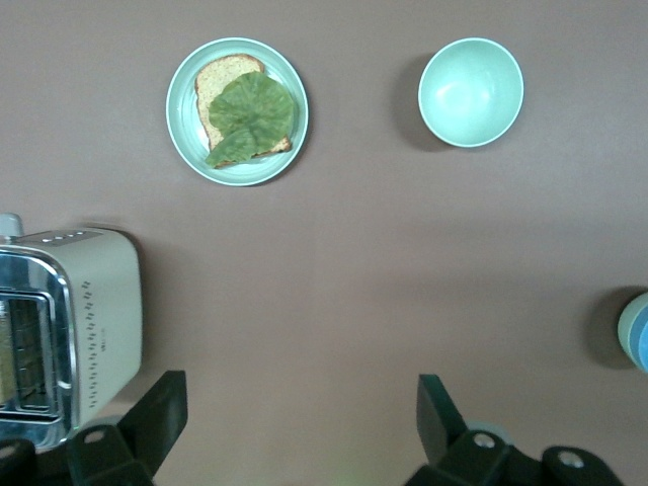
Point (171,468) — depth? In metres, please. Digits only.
0.678
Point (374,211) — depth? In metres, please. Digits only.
0.588
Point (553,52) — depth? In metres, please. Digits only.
0.542
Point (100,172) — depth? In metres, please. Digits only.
0.588
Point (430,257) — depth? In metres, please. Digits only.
0.599
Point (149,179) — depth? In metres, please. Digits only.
0.589
